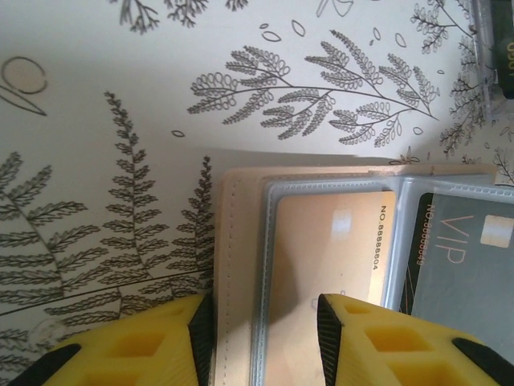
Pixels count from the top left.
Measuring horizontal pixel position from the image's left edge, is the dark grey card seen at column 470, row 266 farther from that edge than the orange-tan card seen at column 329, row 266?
Yes.

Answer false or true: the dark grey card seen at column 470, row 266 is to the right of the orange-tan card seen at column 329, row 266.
True.

